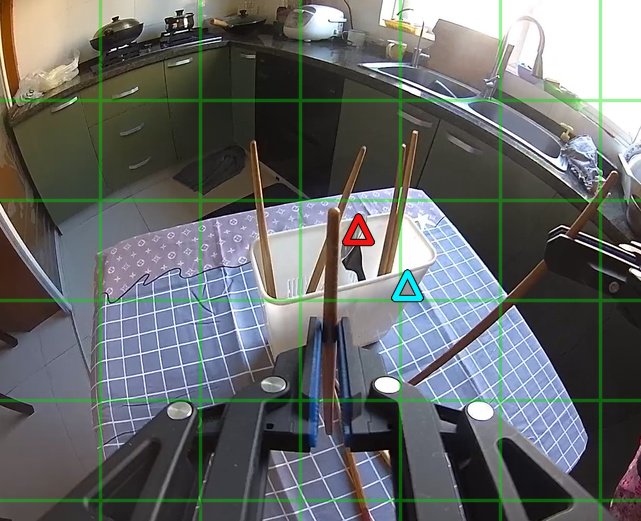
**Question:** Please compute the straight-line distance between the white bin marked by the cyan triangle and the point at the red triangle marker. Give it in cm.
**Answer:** The distance is about 6.3 cm.

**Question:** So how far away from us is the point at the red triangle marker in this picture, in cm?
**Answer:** That's 24.8 cm.

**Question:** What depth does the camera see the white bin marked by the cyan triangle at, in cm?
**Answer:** About 24.3 cm.

